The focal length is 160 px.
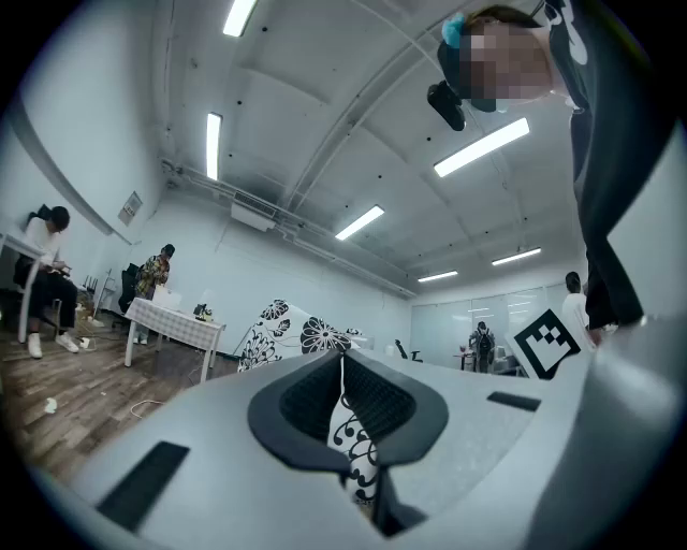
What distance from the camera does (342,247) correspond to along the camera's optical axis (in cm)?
465.8

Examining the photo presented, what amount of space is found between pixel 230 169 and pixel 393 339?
21.484 feet

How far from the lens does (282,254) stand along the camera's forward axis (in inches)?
147.95

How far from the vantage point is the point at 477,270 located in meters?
4.310

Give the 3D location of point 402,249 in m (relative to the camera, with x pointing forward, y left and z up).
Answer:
(4.833, -1.858, 0.718)

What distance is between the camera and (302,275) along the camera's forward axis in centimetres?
393.3

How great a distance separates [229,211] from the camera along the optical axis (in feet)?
10.259

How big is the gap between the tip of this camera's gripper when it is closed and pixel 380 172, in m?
3.120

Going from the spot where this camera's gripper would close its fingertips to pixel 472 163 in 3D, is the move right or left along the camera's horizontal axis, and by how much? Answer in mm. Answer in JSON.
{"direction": "right", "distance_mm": 2168}

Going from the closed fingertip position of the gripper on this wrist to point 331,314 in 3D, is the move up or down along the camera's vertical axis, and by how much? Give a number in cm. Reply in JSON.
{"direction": "down", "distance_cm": 103.0}

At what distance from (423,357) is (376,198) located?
5.106 meters

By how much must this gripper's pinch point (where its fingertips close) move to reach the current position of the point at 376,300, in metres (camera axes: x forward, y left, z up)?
(5.079, -1.104, -0.848)

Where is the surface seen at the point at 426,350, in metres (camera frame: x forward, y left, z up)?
(4.767, -2.833, -2.622)

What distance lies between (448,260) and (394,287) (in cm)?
208.3

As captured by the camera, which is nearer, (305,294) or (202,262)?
(202,262)

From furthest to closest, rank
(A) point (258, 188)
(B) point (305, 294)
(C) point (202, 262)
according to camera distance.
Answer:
(B) point (305, 294) > (A) point (258, 188) > (C) point (202, 262)

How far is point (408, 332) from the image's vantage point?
19.263 feet

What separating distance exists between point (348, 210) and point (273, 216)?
5.418 feet

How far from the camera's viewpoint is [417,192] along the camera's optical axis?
2.824m

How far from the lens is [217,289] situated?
276.7cm

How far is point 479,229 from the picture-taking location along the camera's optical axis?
3309mm

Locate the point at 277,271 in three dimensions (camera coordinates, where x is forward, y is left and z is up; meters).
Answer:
(3.594, 1.499, 0.036)

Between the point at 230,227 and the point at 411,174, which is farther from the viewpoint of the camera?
the point at 230,227

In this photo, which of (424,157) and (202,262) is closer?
(424,157)

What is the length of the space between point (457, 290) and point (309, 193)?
5.232 meters

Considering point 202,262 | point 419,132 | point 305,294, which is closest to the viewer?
point 419,132

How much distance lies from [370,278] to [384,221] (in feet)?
6.083
